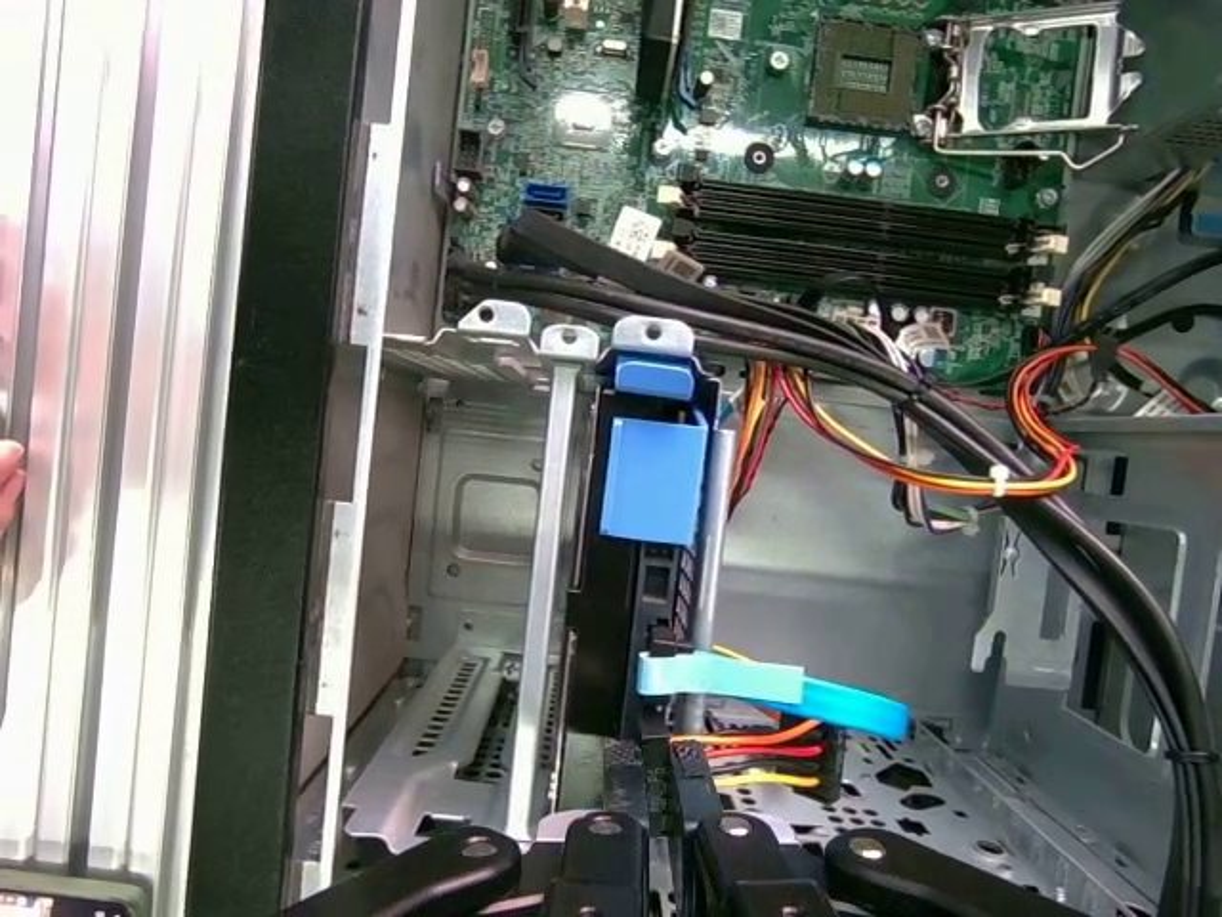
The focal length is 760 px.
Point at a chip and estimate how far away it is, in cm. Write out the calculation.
Pixel: (863, 77)
Opposite edges: (814, 70), (914, 83)
Size in pixels = √((914 − 814)² + (83 − 70)²) = 101 px
Actual size ≈ 4.1 cm
Distance = focal length × actual size ÷ size in pixels = 760 × 4.1 ÷ 101 = 30.9 cm
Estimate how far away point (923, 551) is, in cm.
32.8
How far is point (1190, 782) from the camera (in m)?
0.19
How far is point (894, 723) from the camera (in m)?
0.17
